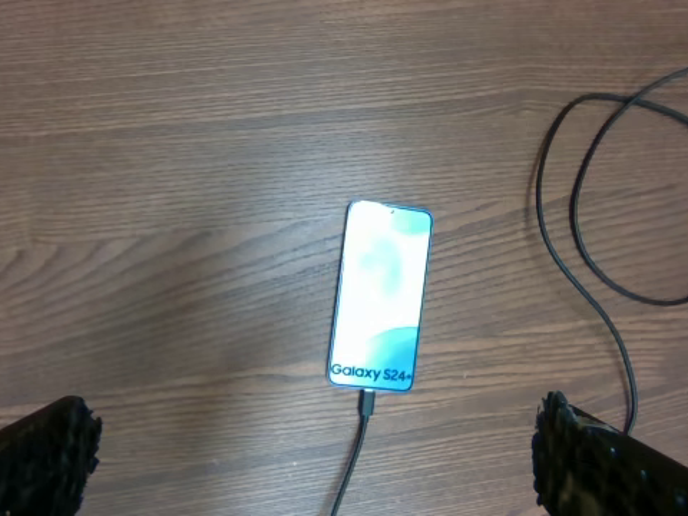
The surface at (399, 363) lies at roughly 15.8 inches from the camera.
The surface at (53, 414) sits 3.2 inches from the camera.
The camera depth at the surface at (338, 308) is 15.6 inches.
distance from the surface at (338, 308) to the surface at (185, 241) is roughly 5.5 inches
